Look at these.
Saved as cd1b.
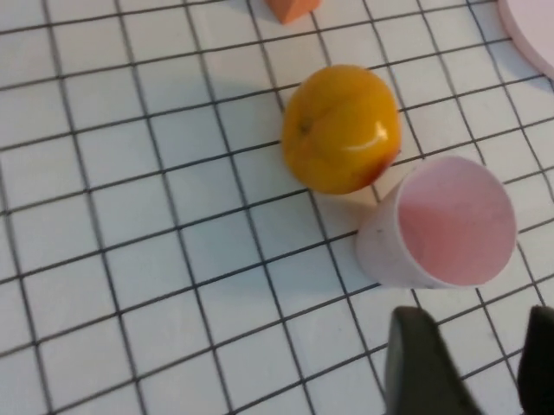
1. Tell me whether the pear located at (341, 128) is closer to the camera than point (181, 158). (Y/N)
Y
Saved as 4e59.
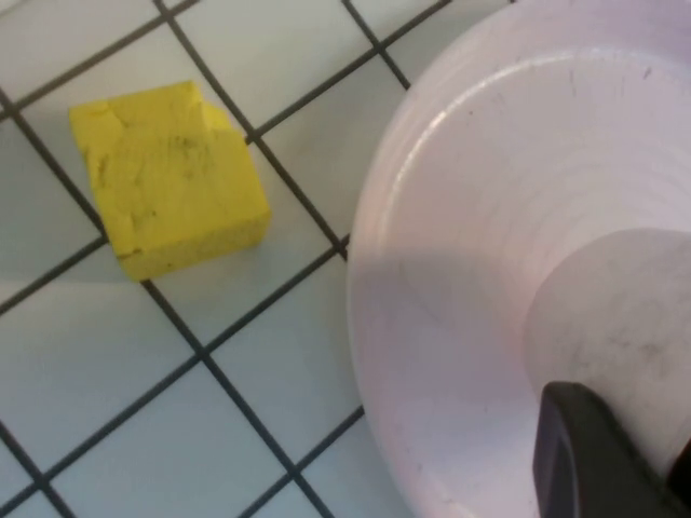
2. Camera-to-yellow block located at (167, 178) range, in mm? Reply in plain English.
Somewhere near 152 mm.
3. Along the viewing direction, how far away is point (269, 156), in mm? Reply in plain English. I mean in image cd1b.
Maybe 371 mm.
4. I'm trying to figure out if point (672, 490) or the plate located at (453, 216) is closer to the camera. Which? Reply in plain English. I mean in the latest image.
Point (672, 490) is closer.
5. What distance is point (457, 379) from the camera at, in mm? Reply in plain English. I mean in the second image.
It's roughly 185 mm from the lens.
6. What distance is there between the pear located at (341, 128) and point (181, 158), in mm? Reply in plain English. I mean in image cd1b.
Around 116 mm, point to point.
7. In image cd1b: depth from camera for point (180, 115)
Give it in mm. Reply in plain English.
Close to 364 mm.
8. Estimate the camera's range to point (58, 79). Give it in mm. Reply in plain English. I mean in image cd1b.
It's 354 mm away.
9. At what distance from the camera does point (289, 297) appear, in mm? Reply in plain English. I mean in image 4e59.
Approximately 185 mm.
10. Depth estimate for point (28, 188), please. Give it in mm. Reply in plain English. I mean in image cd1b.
Its depth is about 330 mm.
